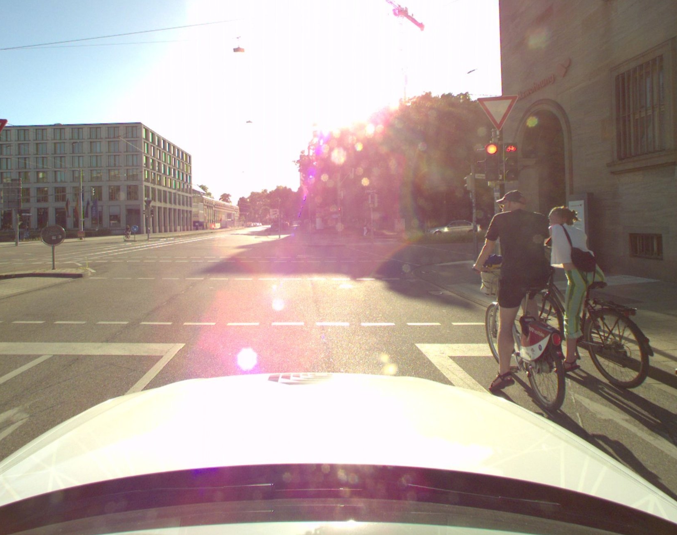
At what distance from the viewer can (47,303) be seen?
24.8 feet

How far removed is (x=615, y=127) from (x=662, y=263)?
10.6ft

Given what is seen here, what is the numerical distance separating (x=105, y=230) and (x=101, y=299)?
72.8m

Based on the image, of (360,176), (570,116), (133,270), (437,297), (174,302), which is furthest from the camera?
(360,176)

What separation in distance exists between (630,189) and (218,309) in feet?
30.7

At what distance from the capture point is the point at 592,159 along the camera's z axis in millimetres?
10634

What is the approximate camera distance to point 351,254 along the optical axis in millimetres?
19239

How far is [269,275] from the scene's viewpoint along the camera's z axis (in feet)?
39.6

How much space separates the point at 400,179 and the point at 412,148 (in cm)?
632

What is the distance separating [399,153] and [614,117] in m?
34.2

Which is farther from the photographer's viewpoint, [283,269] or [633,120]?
[283,269]

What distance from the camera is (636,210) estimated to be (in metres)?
9.55

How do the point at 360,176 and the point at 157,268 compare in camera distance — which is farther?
the point at 360,176

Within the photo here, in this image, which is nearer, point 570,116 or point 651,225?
point 651,225

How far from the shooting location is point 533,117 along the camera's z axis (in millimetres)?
13177

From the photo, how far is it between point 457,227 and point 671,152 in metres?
25.3

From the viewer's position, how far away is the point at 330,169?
44.7 metres

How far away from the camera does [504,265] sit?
3883 millimetres

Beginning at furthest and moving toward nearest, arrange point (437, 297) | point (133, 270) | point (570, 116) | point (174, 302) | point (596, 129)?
point (133, 270) > point (570, 116) > point (596, 129) > point (437, 297) > point (174, 302)

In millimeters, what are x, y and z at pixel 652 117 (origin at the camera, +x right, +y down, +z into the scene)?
(6614, -3199, 8998)

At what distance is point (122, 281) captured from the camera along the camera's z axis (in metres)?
10.4

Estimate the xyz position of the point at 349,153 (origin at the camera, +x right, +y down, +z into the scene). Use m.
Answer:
(1.08, -13.41, 46.81)

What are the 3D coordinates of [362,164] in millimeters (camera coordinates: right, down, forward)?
(2612, -12035, 46727)
